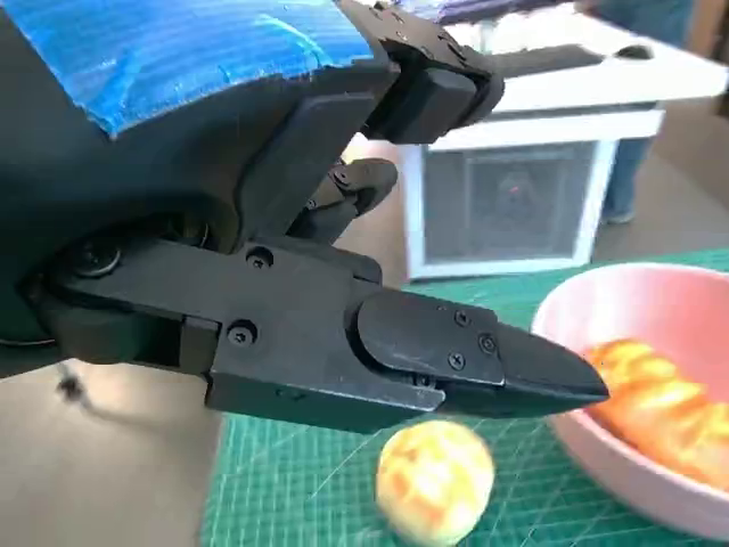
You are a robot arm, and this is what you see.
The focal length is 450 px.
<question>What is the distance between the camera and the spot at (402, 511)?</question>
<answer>Roughly 10.5 inches.</answer>
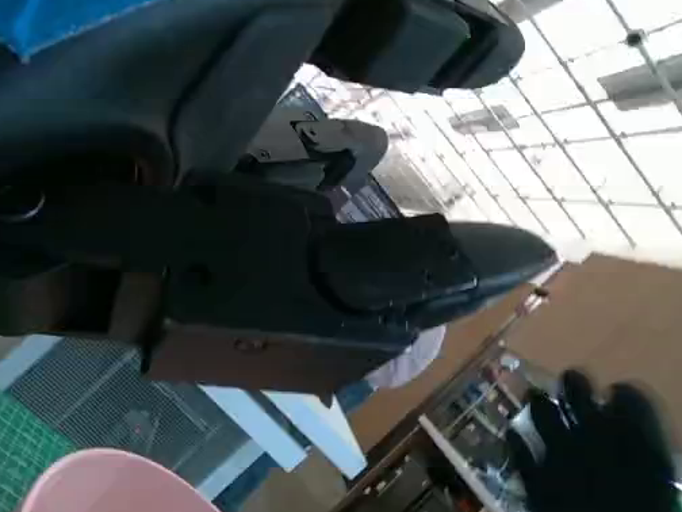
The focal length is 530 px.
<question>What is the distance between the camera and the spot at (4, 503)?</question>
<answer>Roughly 12.4 inches.</answer>
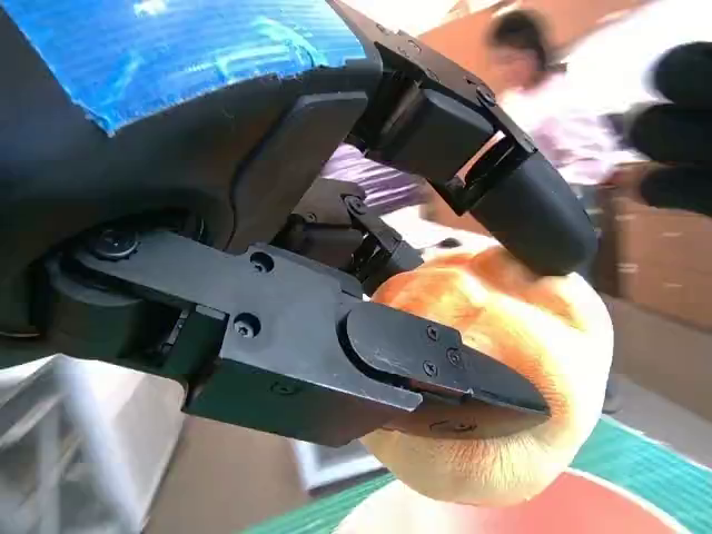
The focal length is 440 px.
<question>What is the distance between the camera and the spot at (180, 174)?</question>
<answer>Roughly 2.4 inches.</answer>
